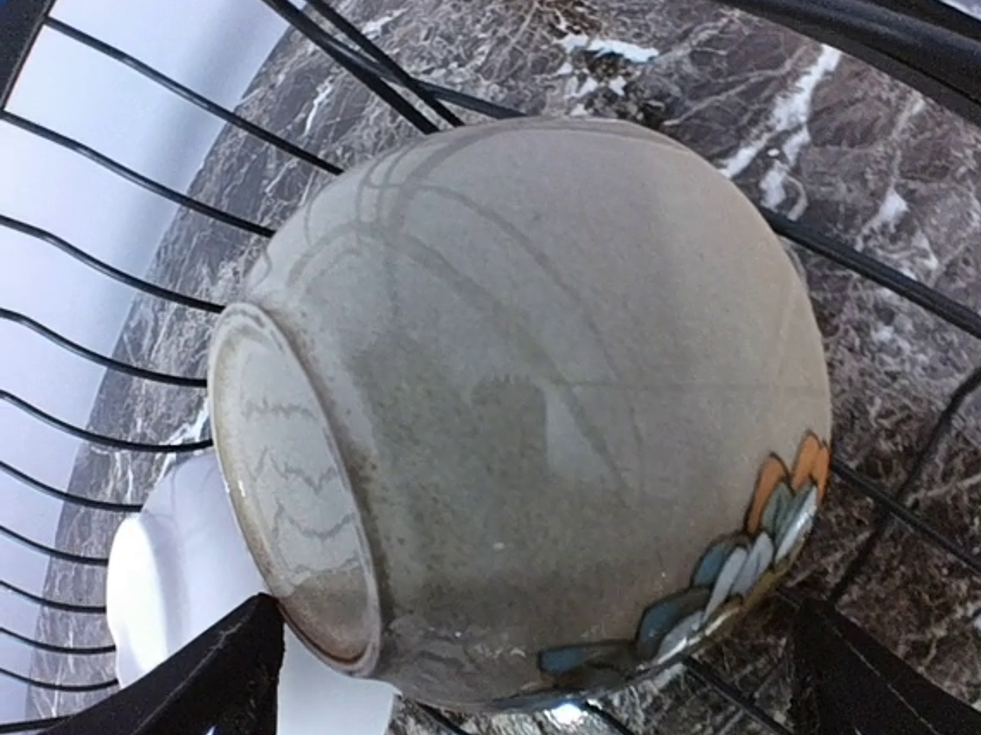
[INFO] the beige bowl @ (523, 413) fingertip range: 5.1 cm.
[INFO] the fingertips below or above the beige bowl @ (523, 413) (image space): Below.
